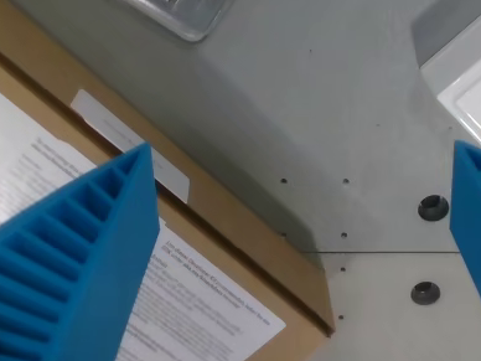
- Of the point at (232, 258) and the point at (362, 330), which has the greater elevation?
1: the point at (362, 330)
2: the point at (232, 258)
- 2: the point at (232, 258)
